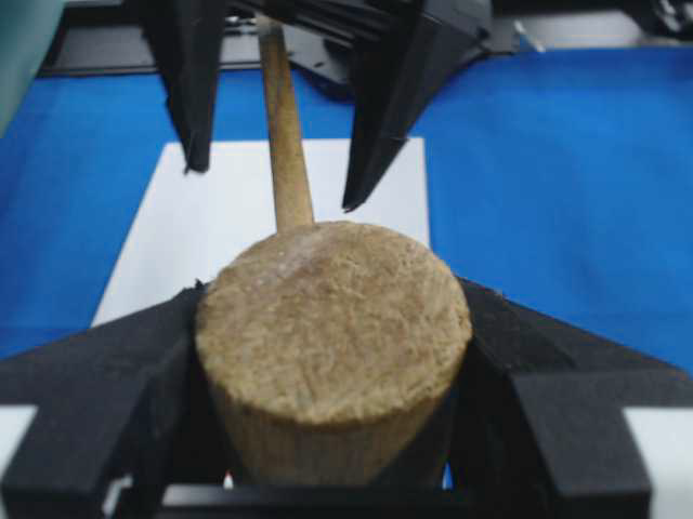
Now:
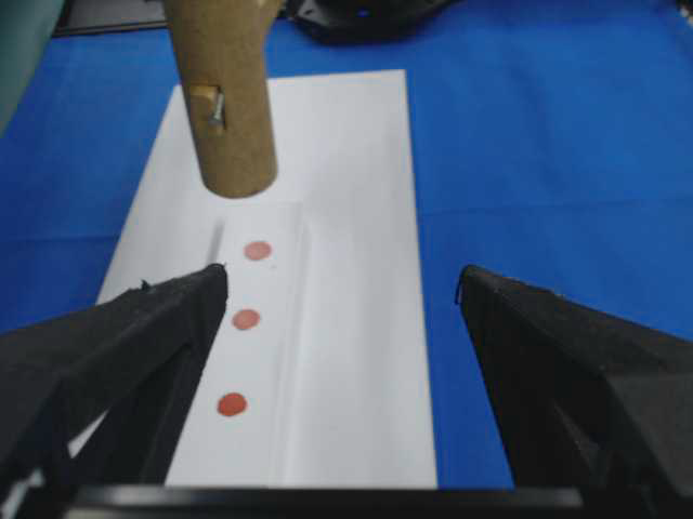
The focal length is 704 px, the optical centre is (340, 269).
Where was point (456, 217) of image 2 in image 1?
hidden
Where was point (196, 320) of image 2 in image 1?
on the gripper
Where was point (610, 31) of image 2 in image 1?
[652, 102]
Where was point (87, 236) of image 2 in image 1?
[50, 320]
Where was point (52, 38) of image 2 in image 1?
[36, 79]
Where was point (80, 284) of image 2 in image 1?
hidden
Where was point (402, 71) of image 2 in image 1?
[420, 140]
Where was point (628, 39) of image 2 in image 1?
[673, 112]
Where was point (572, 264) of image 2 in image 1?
hidden
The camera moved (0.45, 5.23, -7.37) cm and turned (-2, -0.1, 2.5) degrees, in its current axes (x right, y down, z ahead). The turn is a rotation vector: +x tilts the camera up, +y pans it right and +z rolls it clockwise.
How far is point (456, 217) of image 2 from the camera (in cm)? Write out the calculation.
Same point in image 1: hidden, so can't triangulate
Depth ≈ 52.3 cm
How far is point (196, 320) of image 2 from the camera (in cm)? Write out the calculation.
Same point in image 1: it moves with the camera, so can't triangulate
Depth ≈ 14.8 cm
